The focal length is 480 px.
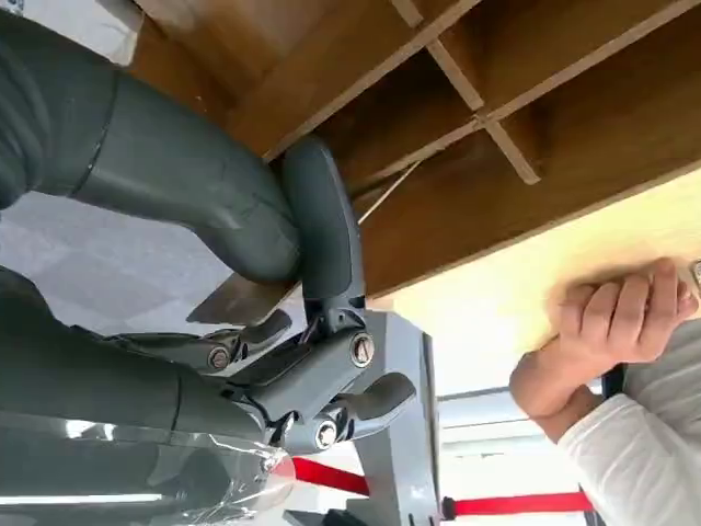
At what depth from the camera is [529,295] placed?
0.48 metres

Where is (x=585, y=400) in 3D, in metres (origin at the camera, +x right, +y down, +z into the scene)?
(0.338, 0.198, 0.692)

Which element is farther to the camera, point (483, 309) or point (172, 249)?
point (172, 249)

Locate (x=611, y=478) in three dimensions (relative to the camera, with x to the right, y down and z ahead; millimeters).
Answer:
(351, 290, 645)

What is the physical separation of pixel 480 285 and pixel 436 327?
0.10 m

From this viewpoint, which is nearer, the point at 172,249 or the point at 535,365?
the point at 535,365

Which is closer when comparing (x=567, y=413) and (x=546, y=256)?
(x=546, y=256)

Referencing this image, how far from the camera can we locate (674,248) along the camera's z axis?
0.41 meters

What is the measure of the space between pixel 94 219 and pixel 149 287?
1.866 feet

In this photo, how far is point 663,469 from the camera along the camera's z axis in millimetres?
629

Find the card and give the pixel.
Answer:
(241, 299)

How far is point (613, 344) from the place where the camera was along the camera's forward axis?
1.470 ft

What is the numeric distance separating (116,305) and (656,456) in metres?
2.36

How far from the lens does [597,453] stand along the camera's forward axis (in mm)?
660

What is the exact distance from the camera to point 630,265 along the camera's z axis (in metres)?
0.44

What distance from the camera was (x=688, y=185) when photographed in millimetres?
339

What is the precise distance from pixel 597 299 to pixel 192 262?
181.6 cm

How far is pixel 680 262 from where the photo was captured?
431 millimetres
